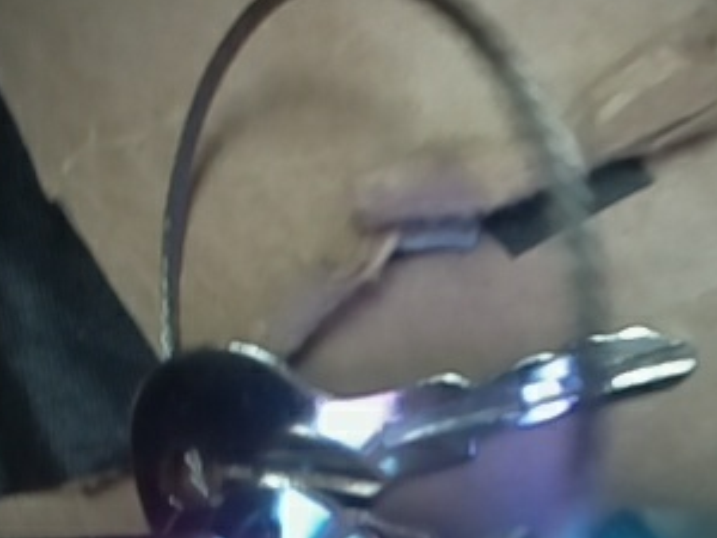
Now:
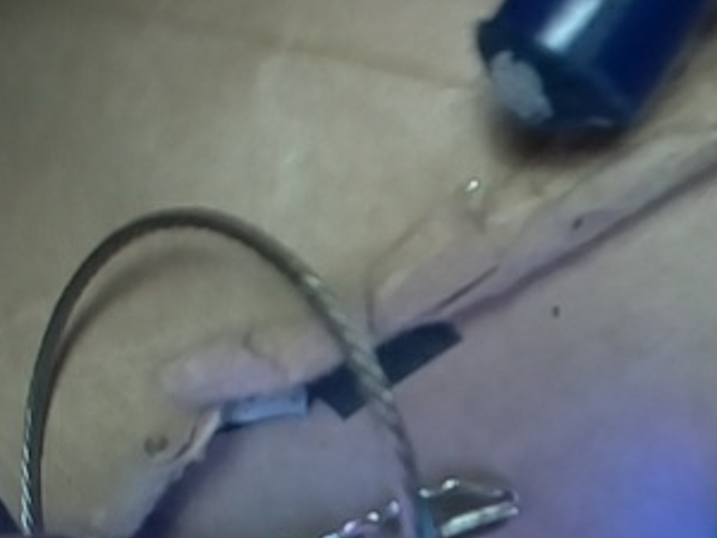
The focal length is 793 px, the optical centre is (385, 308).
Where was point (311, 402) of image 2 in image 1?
[481, 237]
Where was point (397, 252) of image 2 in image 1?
[614, 75]
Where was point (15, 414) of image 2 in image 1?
[153, 223]
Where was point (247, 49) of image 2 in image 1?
out of view
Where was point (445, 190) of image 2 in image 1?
[665, 20]
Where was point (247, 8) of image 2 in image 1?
out of view
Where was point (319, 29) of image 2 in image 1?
out of view
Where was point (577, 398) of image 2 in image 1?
out of view
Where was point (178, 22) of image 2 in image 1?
out of view
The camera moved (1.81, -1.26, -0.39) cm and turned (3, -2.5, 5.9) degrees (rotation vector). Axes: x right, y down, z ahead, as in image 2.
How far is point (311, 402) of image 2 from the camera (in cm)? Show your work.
Match in image 1: (481, 237)
Lens distortion: small
Corrected for the turn = (481, 237) rotated by (-3, 2.5, -5.9) degrees = (510, 267)
Parallax in x = 510 - 311 = 199 px
Pixels from centre = 510 - 385 = 125 px
Depth = (focal length * move right - pixels from centre * move ahead) / parallax = (793 * 1.81 - 125 * (-0.39)) / 199 = (1435.33 - (-48.75)) / 199 = 1484.08 / 199 = 7.5 cm
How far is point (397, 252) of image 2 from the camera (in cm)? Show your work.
Match in image 1: (614, 75)
Lens distortion: small
Corrected for the turn = (614, 75) rotated by (-3, 2.5, -5.9) degrees = (625, 93)
Parallax in x = 625 - 397 = 228 px
Pixels from centre = 625 - 385 = 240 px
Depth = (focal length * move right - pixels from centre * move ahead) / parallax = (793 * 1.81 - 240 * (-0.39)) / 228 = (1435.33 - (-93.6)) / 228 = 1528.93 / 228 = 6.7 cm
